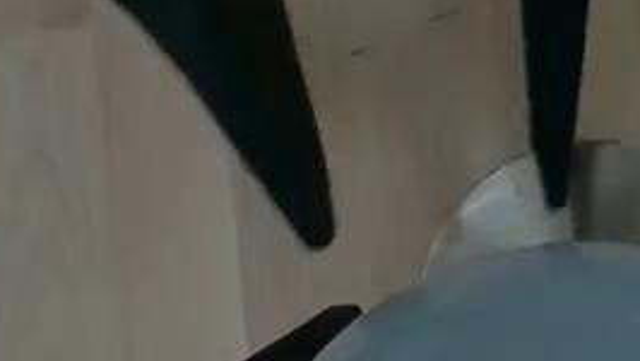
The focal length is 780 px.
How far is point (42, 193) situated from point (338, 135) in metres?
0.10

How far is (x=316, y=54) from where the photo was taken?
9.97 inches

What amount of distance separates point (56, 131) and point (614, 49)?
18.4 centimetres

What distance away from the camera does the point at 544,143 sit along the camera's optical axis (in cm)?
14.2

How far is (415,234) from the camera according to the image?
9.32 inches

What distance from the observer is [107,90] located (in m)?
0.28

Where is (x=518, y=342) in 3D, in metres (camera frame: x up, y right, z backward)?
(-0.013, 0.016, -0.063)

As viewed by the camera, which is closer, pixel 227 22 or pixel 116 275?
pixel 227 22

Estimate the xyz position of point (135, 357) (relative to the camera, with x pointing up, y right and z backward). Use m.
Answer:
(-0.057, -0.057, -0.266)

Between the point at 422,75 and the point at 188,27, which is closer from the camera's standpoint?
the point at 188,27

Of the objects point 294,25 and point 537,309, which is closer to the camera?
point 537,309

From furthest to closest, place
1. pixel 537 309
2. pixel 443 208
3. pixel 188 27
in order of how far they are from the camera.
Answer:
pixel 443 208 > pixel 188 27 > pixel 537 309

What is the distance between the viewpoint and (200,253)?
26.1cm

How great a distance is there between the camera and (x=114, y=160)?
0.28 metres

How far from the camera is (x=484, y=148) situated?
231mm

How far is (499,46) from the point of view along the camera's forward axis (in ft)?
0.76

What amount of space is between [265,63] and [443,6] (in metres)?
0.10

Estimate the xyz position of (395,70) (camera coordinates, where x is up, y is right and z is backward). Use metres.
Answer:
(0.034, 0.024, -0.243)

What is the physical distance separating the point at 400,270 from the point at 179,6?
0.389 ft

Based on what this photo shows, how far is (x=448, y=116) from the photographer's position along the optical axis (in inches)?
9.28

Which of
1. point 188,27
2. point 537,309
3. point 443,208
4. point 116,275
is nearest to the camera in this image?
point 537,309

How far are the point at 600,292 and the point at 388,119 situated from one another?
0.18m

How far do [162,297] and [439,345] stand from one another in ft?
0.69
